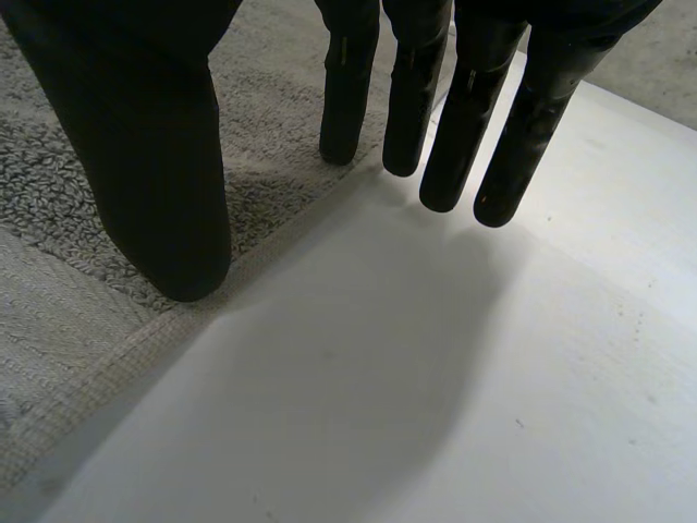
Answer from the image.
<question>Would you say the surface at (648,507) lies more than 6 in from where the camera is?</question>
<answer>No</answer>
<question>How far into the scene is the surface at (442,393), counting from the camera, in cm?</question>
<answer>~10.9 cm</answer>
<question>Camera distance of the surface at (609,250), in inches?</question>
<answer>~7.6 in</answer>
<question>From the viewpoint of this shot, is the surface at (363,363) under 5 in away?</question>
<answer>Yes</answer>
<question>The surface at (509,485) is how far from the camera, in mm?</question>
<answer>~95 mm</answer>
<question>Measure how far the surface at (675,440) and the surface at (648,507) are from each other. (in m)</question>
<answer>~0.026 m</answer>
